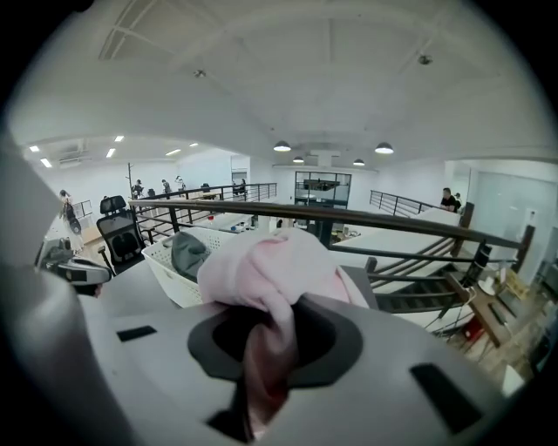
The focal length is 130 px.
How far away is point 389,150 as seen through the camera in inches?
110.18

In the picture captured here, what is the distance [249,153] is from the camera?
445.1 centimetres

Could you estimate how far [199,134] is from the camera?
241.4 cm

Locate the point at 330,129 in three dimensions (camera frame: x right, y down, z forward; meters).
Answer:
(1.737, -3.397, 3.860)

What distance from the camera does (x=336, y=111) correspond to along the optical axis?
288.7 centimetres

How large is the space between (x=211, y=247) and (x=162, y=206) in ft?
3.646

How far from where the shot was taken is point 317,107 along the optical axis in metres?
2.879

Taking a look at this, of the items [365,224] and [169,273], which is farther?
[365,224]

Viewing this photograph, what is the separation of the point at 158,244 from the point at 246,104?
13.707 feet

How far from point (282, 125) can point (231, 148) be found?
6.300 feet

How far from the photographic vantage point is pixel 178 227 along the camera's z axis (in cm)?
117.1

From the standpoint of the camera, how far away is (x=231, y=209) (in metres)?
0.839

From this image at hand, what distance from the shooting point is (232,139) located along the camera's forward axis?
3376 millimetres

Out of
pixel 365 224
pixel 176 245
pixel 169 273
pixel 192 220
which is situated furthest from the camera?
pixel 192 220

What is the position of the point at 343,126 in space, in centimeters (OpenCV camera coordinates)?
(211.7, -331.7, 353.6)

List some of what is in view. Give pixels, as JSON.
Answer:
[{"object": "pink garment", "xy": [270, 270]}]

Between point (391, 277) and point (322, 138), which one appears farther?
point (322, 138)

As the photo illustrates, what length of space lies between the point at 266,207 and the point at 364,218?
0.549 metres
